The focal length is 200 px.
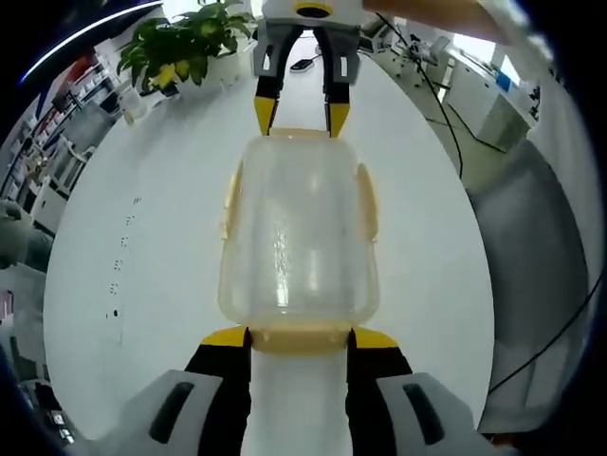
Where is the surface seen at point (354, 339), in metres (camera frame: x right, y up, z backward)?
(0.028, -0.055, -0.094)

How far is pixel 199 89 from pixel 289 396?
0.685 metres

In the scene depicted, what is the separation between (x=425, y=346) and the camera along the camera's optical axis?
17.1cm

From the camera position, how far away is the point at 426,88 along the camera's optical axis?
6.297 feet

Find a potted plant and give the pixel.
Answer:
(180, 47)

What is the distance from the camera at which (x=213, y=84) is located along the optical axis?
39.7 centimetres

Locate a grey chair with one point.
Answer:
(531, 256)

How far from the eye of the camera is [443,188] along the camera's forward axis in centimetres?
25.4

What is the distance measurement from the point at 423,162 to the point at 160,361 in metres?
0.496

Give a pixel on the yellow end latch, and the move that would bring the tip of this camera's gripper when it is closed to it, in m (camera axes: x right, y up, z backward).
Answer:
(299,339), offset (0.002, -0.010, 0.018)

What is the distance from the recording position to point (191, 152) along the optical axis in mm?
324

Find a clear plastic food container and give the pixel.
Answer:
(299, 237)

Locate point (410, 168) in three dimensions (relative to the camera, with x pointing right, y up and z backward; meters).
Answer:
(0.174, 0.105, -0.272)

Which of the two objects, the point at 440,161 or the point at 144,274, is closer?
the point at 144,274

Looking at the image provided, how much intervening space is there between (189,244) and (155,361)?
0.176m

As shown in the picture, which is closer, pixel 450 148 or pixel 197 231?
pixel 197 231

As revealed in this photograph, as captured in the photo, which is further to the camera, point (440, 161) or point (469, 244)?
point (440, 161)

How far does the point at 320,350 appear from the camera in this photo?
10.8 centimetres

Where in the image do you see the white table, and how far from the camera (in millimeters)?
[160,237], 251 millimeters

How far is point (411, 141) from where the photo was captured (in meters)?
0.300

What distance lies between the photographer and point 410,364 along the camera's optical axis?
16.5cm

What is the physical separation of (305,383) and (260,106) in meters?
0.280
